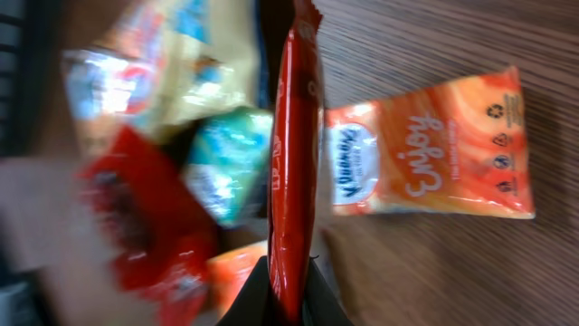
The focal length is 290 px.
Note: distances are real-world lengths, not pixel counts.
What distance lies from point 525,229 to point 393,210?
2.06 inches

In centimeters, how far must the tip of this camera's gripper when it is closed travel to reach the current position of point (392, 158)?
5.9

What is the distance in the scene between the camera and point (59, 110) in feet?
1.28

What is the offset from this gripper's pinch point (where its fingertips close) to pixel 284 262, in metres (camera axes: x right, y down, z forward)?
(0.000, -0.011, -0.025)

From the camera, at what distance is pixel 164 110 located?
189mm

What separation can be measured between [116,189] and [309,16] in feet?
0.52

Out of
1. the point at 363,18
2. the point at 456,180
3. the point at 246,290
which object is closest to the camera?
the point at 246,290

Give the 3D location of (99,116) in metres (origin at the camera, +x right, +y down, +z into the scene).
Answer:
(-0.154, -0.038, 0.240)

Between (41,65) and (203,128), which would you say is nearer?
(203,128)

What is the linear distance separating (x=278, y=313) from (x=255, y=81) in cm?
11.3

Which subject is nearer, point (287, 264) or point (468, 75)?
point (287, 264)

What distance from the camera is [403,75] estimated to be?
143 millimetres

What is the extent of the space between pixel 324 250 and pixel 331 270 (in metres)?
0.01

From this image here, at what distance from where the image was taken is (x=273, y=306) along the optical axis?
7.0 cm

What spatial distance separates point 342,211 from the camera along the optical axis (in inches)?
5.15

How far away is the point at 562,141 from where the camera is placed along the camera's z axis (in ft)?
0.36

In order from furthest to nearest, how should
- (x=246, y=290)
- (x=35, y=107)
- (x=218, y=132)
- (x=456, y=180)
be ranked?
1. (x=35, y=107)
2. (x=218, y=132)
3. (x=456, y=180)
4. (x=246, y=290)

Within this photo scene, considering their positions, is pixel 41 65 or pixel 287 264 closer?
pixel 287 264

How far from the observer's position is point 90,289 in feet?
1.13

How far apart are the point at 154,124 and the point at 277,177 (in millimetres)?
154

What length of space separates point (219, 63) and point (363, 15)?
0.262 feet

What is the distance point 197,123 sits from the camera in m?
0.19

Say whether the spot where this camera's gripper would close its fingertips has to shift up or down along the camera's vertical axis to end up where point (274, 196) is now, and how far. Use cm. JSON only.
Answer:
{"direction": "up", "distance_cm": 2.6}

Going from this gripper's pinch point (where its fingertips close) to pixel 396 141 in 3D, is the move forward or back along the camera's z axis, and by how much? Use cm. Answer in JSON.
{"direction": "forward", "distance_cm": 2.0}

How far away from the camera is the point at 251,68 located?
0.15 metres

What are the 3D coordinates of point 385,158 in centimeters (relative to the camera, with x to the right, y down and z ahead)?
(3.9, -0.2, 11.7)

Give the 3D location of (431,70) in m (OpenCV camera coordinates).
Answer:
(0.067, -0.043, 0.135)
